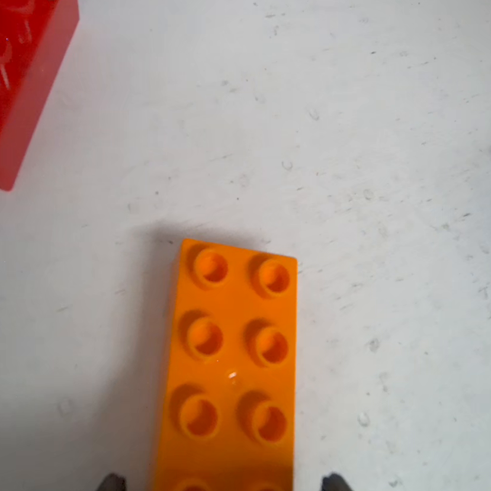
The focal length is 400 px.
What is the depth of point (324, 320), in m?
0.125
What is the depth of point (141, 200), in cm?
12.0
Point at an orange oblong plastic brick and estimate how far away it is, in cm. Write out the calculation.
Position in the image: (226, 429)
Edges: (164, 391), (294, 397)
Apparent size = sqrt((294 - 164)^2 + (397 - 391)^2) = 130 px
True size ≈ 3.0 cm
Distance = focal length * true size / apparent size = 400 * 3.0 / 130 = 9.2 cm
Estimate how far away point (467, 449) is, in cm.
12.5
